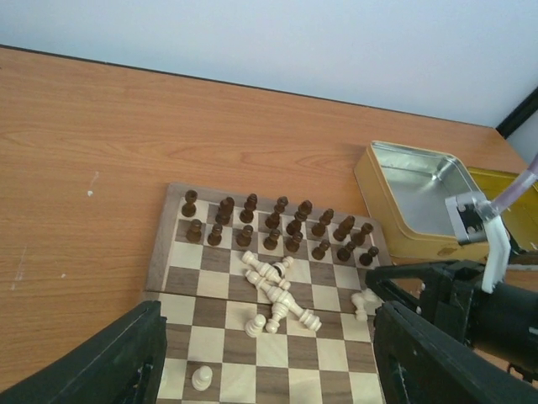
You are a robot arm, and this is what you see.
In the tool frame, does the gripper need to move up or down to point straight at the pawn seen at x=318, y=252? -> down
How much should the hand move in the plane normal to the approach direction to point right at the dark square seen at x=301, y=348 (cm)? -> right 3.0 centimetres / down 18.7 centimetres
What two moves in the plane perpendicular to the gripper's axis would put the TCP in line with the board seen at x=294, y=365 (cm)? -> right 2.3 centimetres / down 19.2 centimetres
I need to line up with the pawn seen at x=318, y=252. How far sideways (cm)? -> right 5.6 centimetres
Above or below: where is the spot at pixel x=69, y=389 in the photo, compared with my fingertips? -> below
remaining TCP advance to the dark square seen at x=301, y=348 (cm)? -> 15.6 centimetres
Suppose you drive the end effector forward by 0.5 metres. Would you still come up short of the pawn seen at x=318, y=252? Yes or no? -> no
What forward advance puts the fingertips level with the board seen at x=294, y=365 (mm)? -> 141 millimetres
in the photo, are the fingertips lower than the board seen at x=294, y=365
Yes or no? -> no
